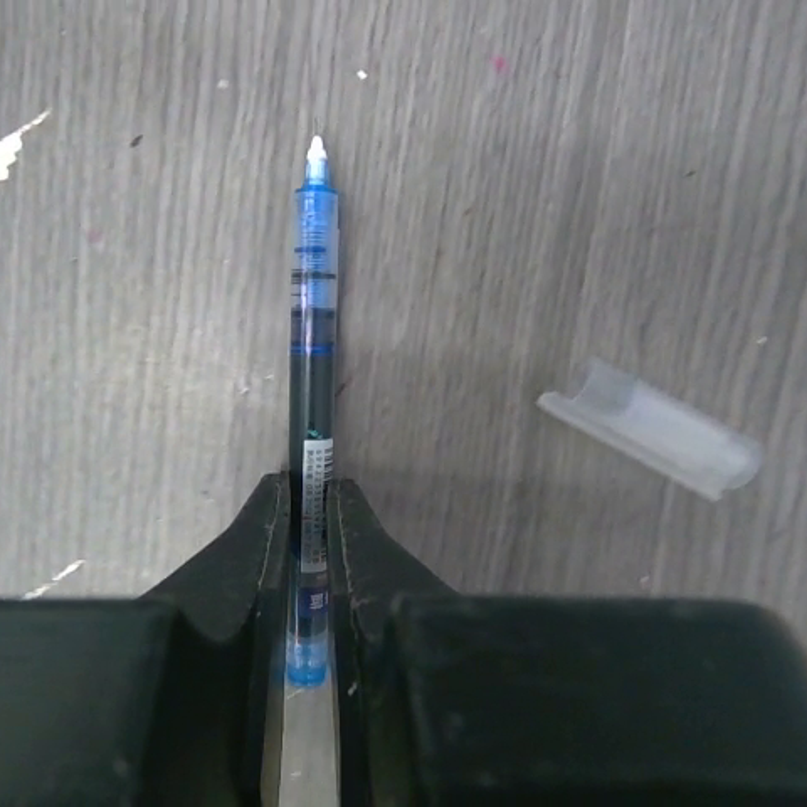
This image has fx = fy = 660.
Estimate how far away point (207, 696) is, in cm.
5.0
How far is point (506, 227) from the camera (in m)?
0.142
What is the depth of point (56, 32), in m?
0.144
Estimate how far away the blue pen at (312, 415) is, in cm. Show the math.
True size ~ 12.0 cm
Endpoints: (309, 685), (316, 137)
Apparent size = sqrt((316 - 309)**2 + (685 - 137)**2) = 548 px
Distance from the camera = focal length * true size / apparent size = 660 * 12.0 / 548 = 14.5 cm
